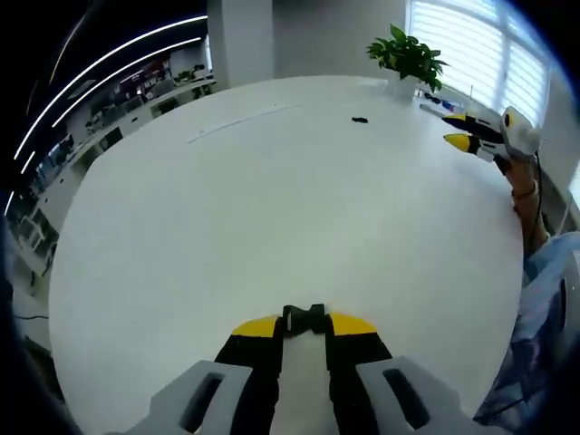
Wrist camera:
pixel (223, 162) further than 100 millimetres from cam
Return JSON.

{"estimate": true}

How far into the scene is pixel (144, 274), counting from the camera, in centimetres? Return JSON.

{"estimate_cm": 13.6}

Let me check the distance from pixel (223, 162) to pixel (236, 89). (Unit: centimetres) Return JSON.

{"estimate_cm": 68.4}

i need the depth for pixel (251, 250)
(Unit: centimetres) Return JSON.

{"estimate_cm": 15.4}

